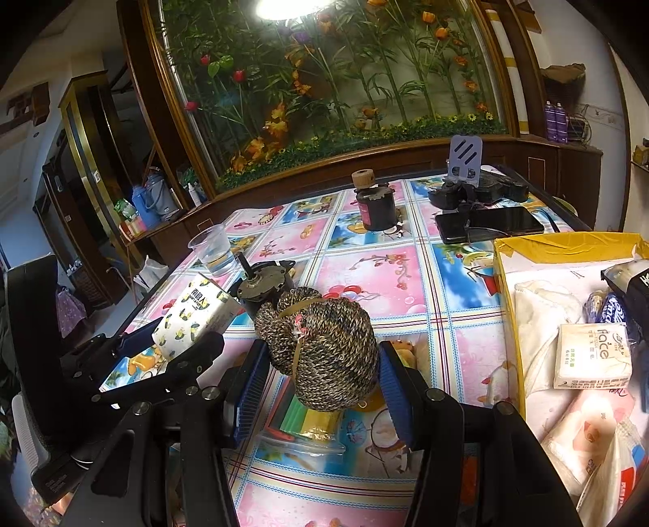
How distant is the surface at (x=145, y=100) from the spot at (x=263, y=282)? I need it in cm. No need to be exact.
181 centimeters
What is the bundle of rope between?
The two gripper jaws
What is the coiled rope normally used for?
It is normally used for tying or binding things.
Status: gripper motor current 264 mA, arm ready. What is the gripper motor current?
The gripper motor current is 264 mA.
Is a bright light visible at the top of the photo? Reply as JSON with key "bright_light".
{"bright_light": true}
